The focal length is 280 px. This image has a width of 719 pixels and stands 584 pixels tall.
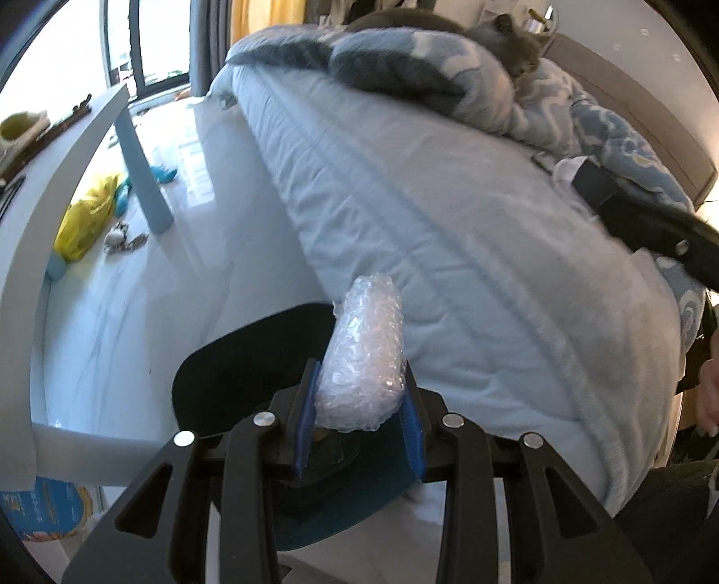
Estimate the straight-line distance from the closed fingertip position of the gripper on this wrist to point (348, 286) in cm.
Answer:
18.3

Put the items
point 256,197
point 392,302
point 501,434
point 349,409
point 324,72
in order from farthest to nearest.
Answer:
point 256,197 > point 324,72 > point 501,434 > point 392,302 > point 349,409

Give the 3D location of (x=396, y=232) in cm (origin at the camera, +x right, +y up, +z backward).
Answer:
(3.3, 5.6, -23.0)

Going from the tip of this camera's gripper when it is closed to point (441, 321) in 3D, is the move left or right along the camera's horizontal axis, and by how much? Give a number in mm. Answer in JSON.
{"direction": "right", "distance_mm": 64}

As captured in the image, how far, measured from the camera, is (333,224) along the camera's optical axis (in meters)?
0.304

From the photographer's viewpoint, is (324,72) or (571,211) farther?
(324,72)

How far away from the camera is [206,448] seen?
0.066 m

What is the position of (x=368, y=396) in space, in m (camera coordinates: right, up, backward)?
(0.004, -0.034, -0.091)

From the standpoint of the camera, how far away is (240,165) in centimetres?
83.1

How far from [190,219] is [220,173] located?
0.767ft

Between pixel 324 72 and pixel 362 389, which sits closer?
pixel 362 389

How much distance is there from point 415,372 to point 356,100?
0.305 meters

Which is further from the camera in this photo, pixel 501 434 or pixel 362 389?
pixel 501 434

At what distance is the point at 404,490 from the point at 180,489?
0.225 meters

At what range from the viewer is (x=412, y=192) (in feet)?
0.672

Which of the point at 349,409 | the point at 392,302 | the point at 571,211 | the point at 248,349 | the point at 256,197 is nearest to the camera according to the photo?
the point at 349,409

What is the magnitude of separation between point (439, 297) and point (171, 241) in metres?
0.735

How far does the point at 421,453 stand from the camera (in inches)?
2.71

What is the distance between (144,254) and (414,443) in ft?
2.687

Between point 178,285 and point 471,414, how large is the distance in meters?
0.663

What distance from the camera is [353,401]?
0.297ft

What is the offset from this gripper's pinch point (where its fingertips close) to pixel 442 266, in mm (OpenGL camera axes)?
(63, 58, -66)

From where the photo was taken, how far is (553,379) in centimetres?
13.6

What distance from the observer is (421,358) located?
225mm

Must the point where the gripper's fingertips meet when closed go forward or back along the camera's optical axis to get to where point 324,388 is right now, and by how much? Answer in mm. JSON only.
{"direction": "back", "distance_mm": 36}

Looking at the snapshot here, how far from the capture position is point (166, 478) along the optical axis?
4.9cm

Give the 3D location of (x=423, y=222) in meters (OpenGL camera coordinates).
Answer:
(0.051, 0.058, -0.203)
